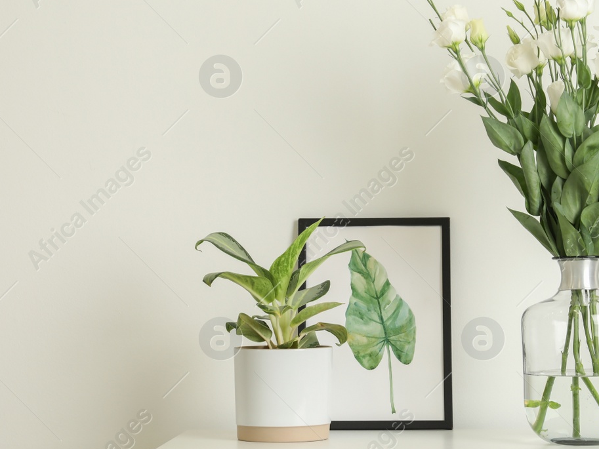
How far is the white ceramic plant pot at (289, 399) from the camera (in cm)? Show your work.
Edges: (234, 391), (330, 391)
Actual size ≈ 16.0 cm
Size in the image = 330 − 234 = 96 px
Focal length ≈ 740 px
Distance from the camera = focal length × actual size / size in the image = 740 × 16.0 / 96 = 123.3 cm
